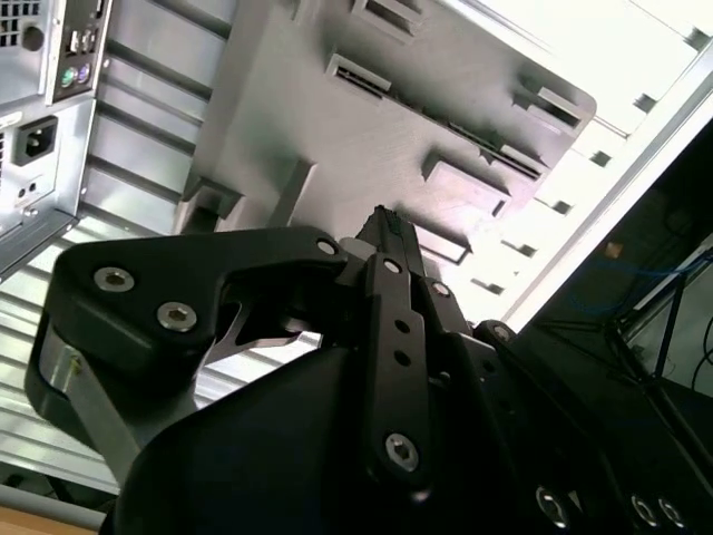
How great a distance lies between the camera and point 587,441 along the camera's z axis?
0.303 ft

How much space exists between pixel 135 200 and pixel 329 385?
0.960 ft

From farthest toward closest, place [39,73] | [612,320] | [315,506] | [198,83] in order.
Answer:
[612,320] > [198,83] > [39,73] > [315,506]

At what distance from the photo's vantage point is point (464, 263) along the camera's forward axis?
0.315m

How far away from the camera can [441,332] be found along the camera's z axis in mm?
109

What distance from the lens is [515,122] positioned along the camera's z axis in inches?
10.78

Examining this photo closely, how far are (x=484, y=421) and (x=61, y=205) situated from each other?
33.6 cm

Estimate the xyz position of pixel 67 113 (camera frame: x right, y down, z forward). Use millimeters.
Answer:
(-178, -93, 270)

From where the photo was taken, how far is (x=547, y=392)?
105mm

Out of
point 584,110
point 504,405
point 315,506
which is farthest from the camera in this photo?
point 584,110

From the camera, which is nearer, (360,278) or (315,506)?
(315,506)

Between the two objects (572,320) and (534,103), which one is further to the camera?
(572,320)

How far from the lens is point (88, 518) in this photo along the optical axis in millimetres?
836

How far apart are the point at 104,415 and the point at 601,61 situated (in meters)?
0.300

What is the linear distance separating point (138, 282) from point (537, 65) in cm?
26.0

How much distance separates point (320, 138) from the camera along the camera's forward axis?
28.4cm

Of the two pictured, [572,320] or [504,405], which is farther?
[572,320]

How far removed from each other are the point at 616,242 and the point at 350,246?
128.1cm

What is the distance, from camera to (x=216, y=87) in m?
0.271

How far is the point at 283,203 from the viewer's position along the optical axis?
0.772 ft

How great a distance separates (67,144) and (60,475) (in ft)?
1.355

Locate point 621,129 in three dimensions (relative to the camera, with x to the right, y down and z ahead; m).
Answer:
(0.170, -0.086, 0.279)

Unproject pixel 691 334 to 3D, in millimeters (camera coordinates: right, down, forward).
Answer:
(947, 200, 1229)
